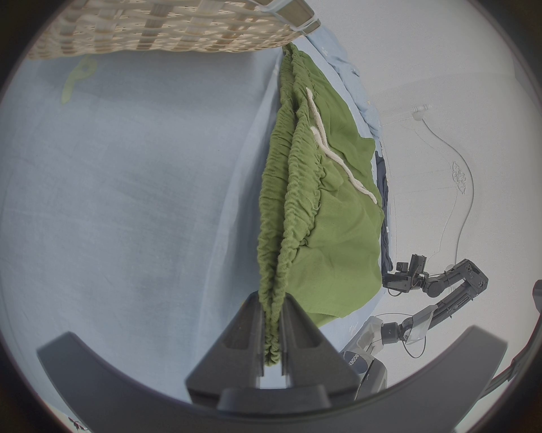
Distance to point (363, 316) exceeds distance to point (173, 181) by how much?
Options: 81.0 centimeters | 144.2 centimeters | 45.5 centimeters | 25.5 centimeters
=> 25.5 centimeters
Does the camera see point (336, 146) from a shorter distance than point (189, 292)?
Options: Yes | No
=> No
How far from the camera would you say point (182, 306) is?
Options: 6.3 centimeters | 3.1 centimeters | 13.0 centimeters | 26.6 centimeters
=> 6.3 centimeters
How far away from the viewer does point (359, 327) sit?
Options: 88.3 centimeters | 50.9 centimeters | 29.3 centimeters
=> 29.3 centimeters
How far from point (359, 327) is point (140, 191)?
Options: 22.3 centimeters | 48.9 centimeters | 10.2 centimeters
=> 48.9 centimeters
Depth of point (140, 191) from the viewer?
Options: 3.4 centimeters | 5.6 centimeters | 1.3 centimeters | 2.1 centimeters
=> 5.6 centimeters
